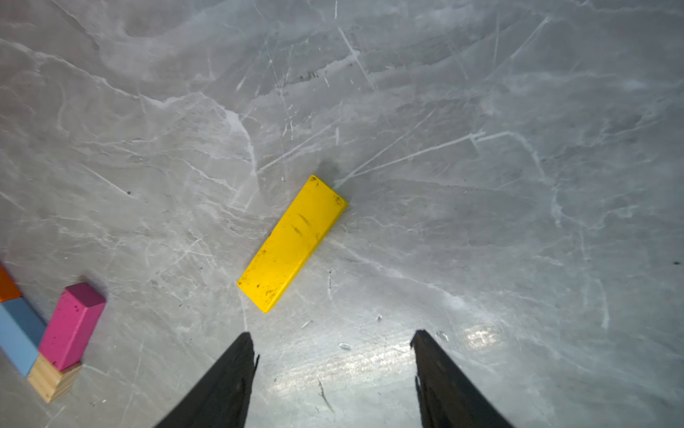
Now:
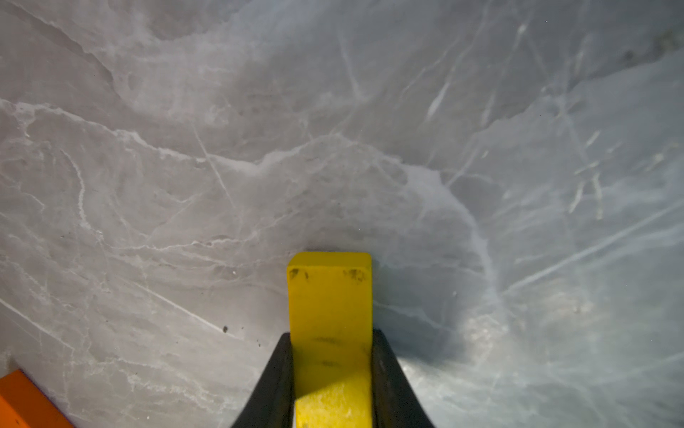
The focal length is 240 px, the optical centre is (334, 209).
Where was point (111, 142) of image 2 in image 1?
[89, 81]
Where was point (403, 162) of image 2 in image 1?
[225, 108]
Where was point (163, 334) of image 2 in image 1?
[91, 197]
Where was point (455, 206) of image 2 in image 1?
[243, 130]
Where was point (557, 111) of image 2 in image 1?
[280, 94]
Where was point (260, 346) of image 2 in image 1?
[146, 202]
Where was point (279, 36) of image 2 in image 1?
[183, 45]
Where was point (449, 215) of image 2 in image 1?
[240, 134]
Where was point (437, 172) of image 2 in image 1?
[237, 114]
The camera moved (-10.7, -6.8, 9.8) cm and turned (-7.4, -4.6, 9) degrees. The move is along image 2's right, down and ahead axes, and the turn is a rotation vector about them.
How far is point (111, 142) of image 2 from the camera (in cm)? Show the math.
In image 1: (89, 81)
Lens distortion: small, but non-square pixels can throw off triangulation
Depth ≈ 11.9 cm
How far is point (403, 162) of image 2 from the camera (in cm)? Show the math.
In image 1: (225, 108)
Lens distortion: small, but non-square pixels can throw off triangulation
Depth ≈ 8.5 cm
